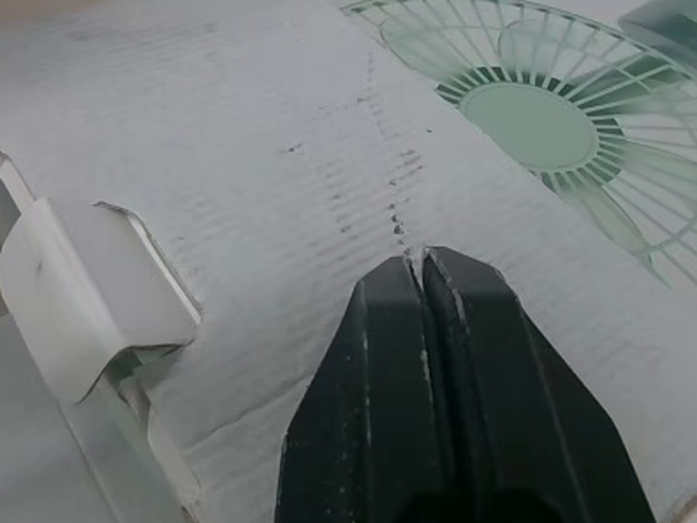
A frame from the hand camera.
Ranking the spot at pixel column 92, row 453 and the spot at pixel column 345, row 155 by distance from the camera, which comes out farther?
the spot at pixel column 92, row 453
Is the spot at pixel column 460, row 212 farther from the camera than the spot at pixel column 618, row 453, or is it the other way around?
the spot at pixel column 460, row 212
Camera-to-spot at pixel column 113, row 231 range (millimeters)?
105 mm
What distance is the spot at pixel column 275, row 173 from the camera at (millimeters)?
120 mm
Please compute the straight-line distance between the spot at pixel column 440, row 32 and the spot at pixel column 275, row 173. Measure in millimeters.
69 mm
how far away is the spot at pixel column 345, row 155 from the spot at pixel column 460, row 212
Measure in millimeters.
23 mm
